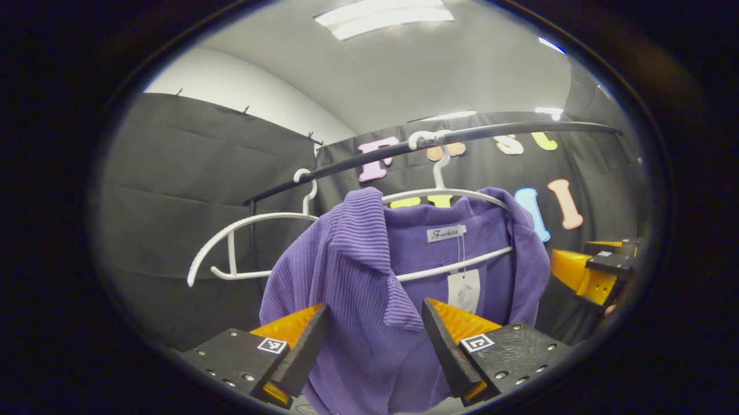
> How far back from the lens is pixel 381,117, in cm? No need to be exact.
Roughly 255 cm.
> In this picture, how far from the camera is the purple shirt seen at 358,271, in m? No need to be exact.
Roughly 0.13 m from the viewpoint.
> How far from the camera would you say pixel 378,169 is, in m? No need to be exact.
That's 1.08 m.
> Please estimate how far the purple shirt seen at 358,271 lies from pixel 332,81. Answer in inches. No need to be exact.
I'd say 92 in.
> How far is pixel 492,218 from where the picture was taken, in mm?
Its depth is about 213 mm.
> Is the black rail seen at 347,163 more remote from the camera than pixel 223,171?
No.
